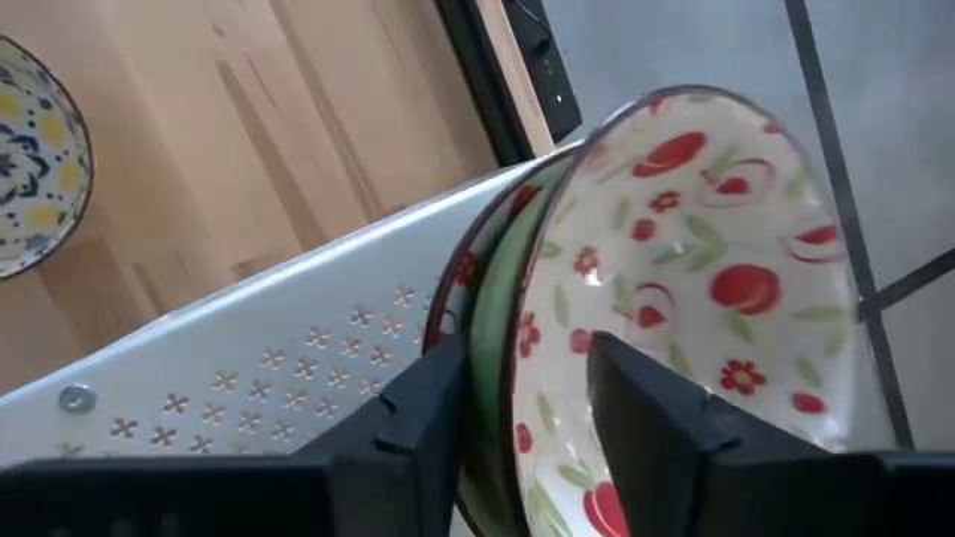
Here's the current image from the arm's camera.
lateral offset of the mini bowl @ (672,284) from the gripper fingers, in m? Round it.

0.05 to the right

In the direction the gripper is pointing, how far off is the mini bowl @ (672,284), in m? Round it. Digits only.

0.05

